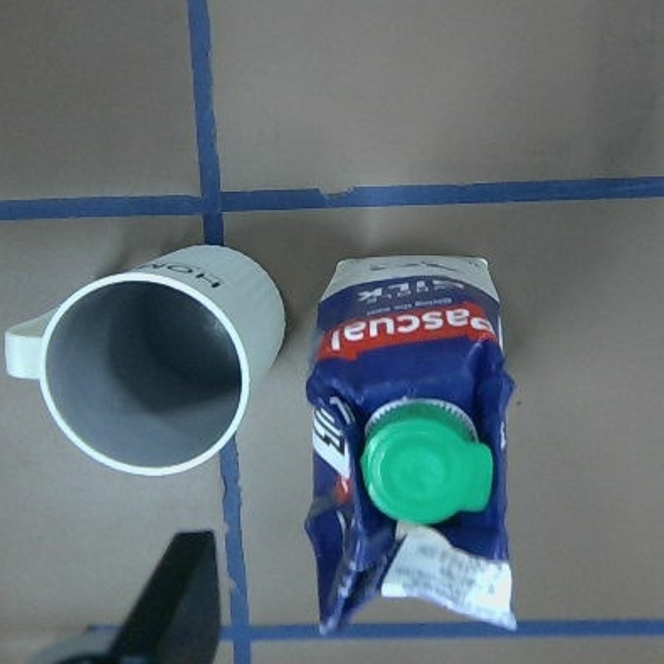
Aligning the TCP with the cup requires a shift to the left.
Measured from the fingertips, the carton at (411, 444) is 73 millimetres away.
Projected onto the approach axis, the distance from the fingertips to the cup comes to 227 millimetres.
